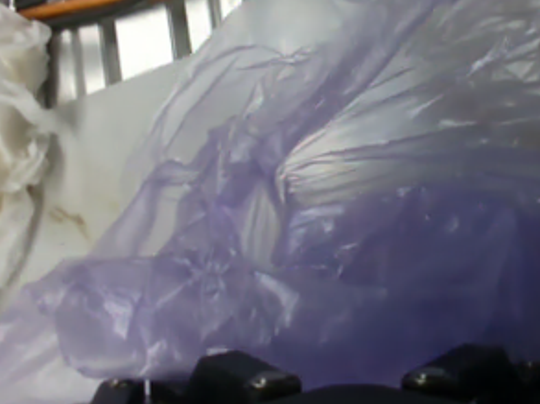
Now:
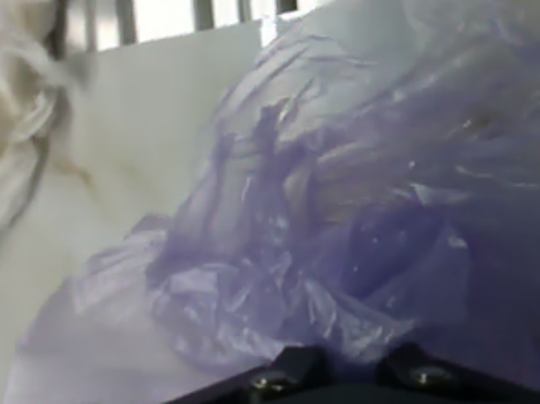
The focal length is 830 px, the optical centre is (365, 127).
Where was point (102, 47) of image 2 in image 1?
[90, 91]
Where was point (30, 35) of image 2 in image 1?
[22, 86]
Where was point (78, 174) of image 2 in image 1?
[71, 220]
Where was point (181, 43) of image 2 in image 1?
[161, 73]
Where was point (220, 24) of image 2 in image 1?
[196, 52]
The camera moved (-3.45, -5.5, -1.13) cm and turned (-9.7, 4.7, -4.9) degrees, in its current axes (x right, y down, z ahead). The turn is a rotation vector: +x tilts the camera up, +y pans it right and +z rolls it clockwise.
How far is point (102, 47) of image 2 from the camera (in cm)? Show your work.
Same point in image 1: (90, 91)
Lens distortion: small
With the camera's turn undone = (90, 91) rotated by (9.7, -4.7, 4.9) degrees = (15, -84)
Disparity in y = -84 - 47 = -131 px
Pixels from centre = -84 - 127 = -211 px
Depth = (focal length * move down - pixels from centre * move ahead) / disparity = (830 * (-5.5) - (-211) * (-1.13)) / (-131) = (-4565 - 238.43) / (-131) = -4803.43 / (-131) = 36.7 cm
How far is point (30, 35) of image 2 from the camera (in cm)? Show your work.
Same point in image 1: (22, 86)
Lens distortion: small
With the camera's turn undone = (22, 86) rotated by (9.7, -4.7, 4.9) degrees = (-60, -96)
Disparity in y = -96 - 35 = -131 px
Pixels from centre = -96 - 127 = -223 px
Depth = (focal length * move down - pixels from centre * move ahead) / disparity = (830 * (-5.5) - (-223) * (-1.13)) / (-131) = (-4565 - 251.99) / (-131) = -4816.99 / (-131) = 36.8 cm
